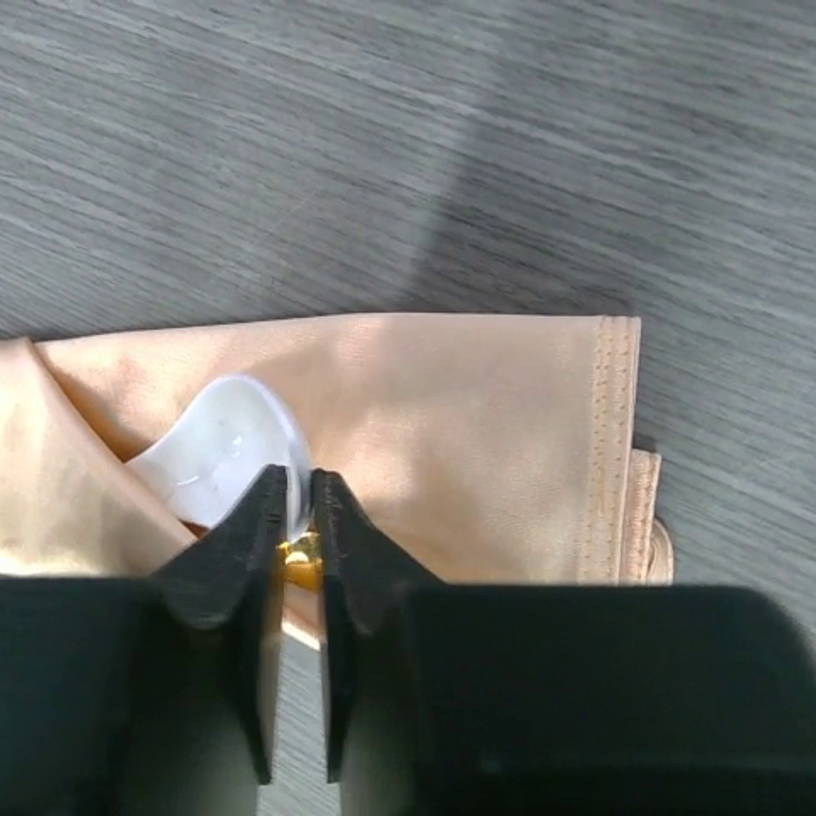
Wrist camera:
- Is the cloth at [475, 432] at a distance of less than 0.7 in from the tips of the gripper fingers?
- No.
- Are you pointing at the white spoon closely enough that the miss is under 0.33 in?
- No.
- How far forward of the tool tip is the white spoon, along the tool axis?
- 1.0 in.
